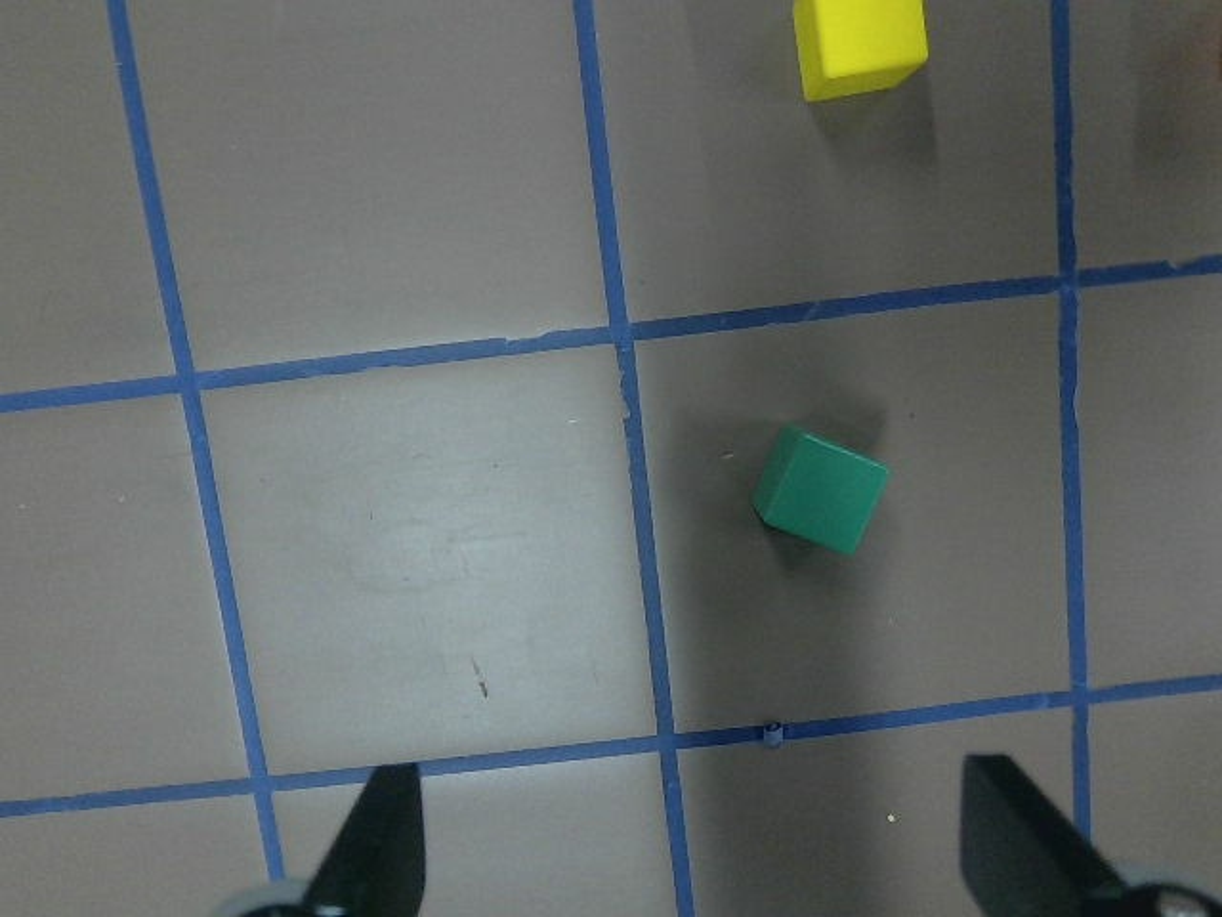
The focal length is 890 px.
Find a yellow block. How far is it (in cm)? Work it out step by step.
Position in the image: (860, 46)
Edges: (799, 50), (927, 50)
Size in pixels = 927 - 799 = 128 px
True size ≈ 6.2 cm
Distance = focal length × true size / size in pixels = 890 × 6.2 / 128 = 43.1 cm
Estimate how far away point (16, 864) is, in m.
0.53
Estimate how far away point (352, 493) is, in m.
0.49
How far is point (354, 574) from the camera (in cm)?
50.2
